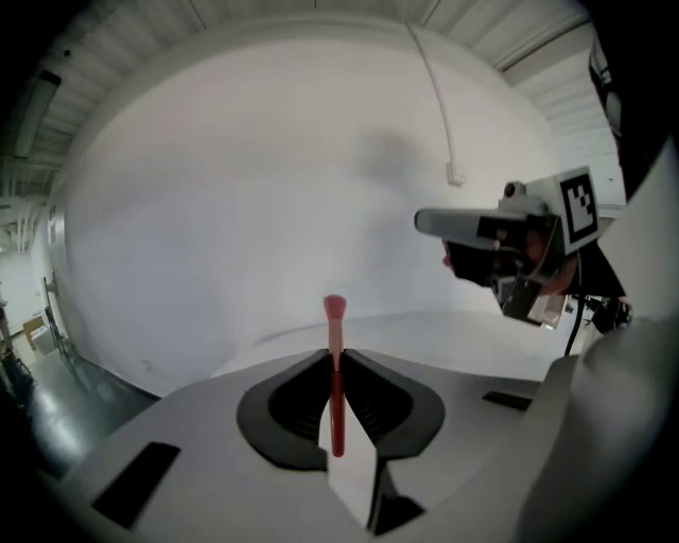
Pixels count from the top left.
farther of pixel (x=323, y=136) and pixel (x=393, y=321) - pixel (x=393, y=321)
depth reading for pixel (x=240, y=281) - 545 millimeters
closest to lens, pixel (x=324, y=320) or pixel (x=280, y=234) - pixel (x=280, y=234)
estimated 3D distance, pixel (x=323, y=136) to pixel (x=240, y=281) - 609 millimeters
